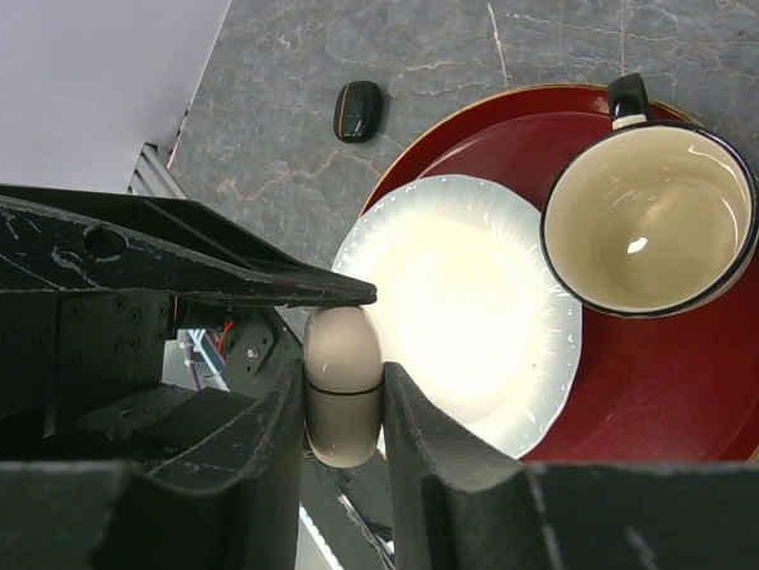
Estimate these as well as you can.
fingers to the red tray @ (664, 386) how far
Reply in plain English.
23 cm in a straight line.
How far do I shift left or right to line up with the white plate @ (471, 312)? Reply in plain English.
Around 9 cm right.
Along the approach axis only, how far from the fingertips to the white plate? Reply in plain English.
14 cm ahead.
